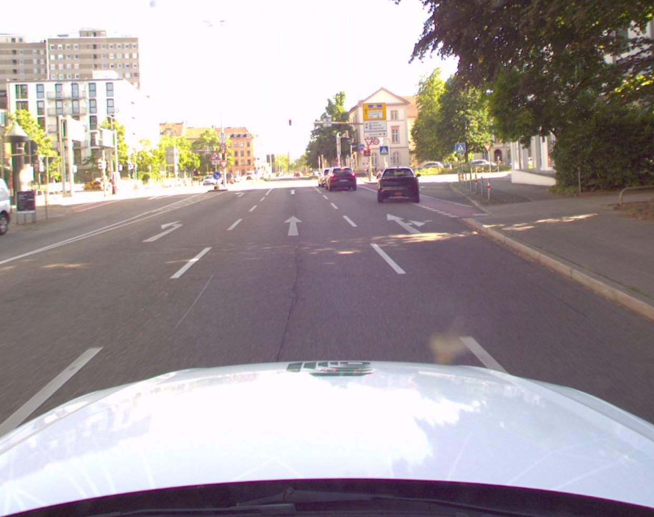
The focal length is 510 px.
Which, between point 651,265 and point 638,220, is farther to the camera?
point 638,220

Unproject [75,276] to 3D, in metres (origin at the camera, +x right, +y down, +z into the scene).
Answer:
(-3.89, 0.23, 8.06)

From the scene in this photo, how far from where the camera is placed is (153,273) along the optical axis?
8.04 meters

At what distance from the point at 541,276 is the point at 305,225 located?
7.53 m

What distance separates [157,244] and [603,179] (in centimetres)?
1555

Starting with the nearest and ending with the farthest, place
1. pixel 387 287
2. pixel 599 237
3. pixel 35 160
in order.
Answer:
pixel 387 287 < pixel 599 237 < pixel 35 160

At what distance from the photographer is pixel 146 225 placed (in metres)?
15.6

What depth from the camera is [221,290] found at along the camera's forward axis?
6894 mm

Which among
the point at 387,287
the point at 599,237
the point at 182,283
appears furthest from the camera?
the point at 599,237

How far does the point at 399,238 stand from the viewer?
11.2 m

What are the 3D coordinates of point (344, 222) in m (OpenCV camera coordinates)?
(0.49, -1.04, 14.47)

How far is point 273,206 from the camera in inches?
849

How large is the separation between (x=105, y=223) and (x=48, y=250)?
676 centimetres

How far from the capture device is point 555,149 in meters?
19.9

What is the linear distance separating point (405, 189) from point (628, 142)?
8.10m

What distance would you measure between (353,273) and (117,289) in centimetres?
329

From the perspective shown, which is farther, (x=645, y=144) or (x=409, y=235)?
(x=645, y=144)

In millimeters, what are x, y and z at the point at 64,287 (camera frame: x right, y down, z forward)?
(-3675, 366, 7339)

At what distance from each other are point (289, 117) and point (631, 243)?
37.9 m

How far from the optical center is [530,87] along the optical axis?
16400 millimetres

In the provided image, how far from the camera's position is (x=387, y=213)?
17.0m

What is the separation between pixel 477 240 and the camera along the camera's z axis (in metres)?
10.8
